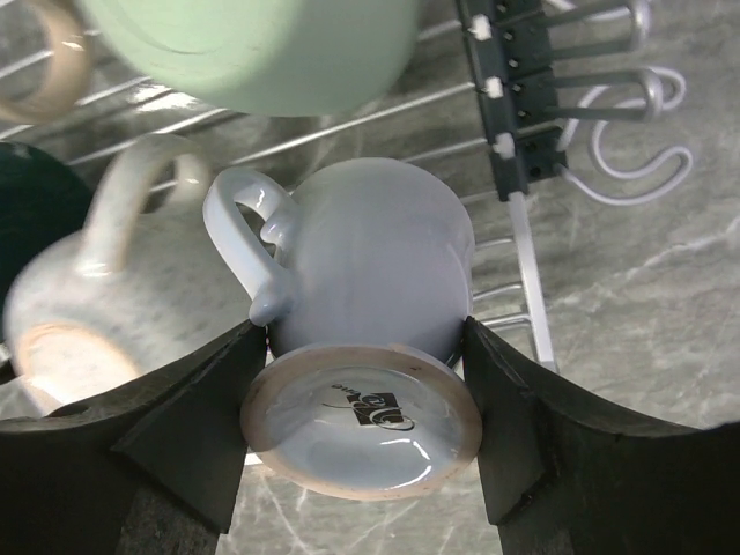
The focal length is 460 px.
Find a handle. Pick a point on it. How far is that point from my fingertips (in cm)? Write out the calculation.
Where the fingertips would meet: pixel (362, 331), depth ≈ 14.9 cm
Handle: pixel (266, 280), depth ≈ 13.1 cm
Ahead = object depth − fingertip depth = 13.1 − 14.9 = -1.8 cm
Right of the fingertips ≈ -2.7 cm
Down from the fingertips ≈ -1.7 cm
Straight-line distance = √(ahead² + right² + down²) = √((-1.8)² + (-2.7)² + (-1.7)²) = 3.7 cm
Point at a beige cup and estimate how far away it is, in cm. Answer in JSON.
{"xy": [65, 83], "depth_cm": 17.9}
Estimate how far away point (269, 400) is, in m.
0.117
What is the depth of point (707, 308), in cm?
25.7
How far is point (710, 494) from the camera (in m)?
0.041
